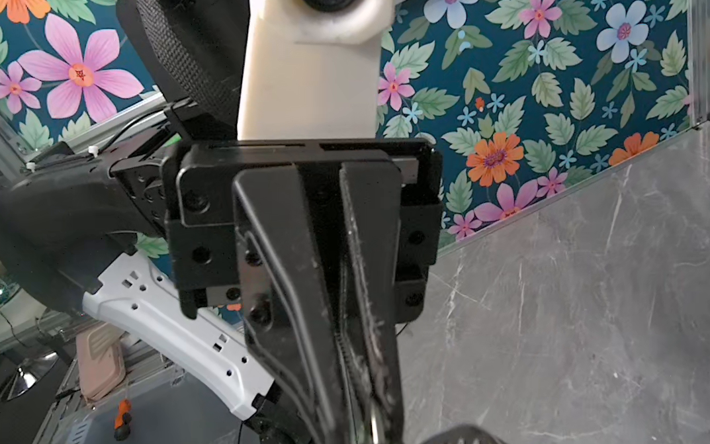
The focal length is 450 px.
Prompt: So how far away from us is the spot at pixel (265, 133) in this picture, in centimetres? Round it.
Response: The depth is 16cm.

Prompt: Please tell me the depth of the spot at pixel (445, 36) as seen from the camera. Measure in centimetres. Round it.
Response: The spot at pixel (445, 36) sits about 66cm away.

Prompt: Estimate the camera's range to the spot at pixel (680, 352). Measure in centimetres. Round it.
Response: Close to 47cm.

